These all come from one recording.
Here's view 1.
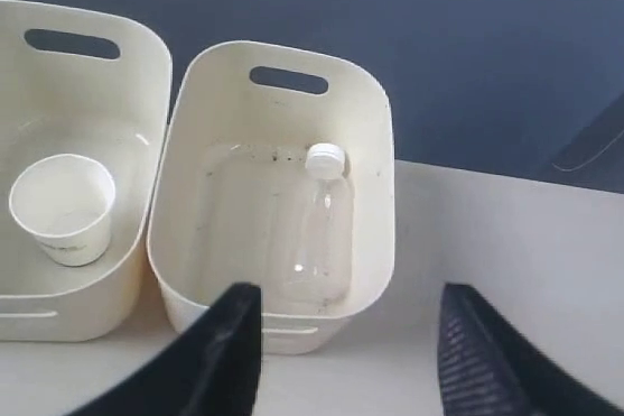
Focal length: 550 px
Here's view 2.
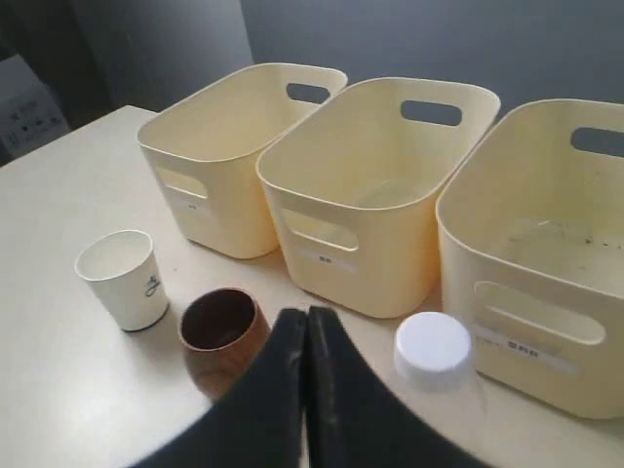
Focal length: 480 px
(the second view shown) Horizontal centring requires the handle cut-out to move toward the left.
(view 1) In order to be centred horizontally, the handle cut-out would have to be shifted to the right.
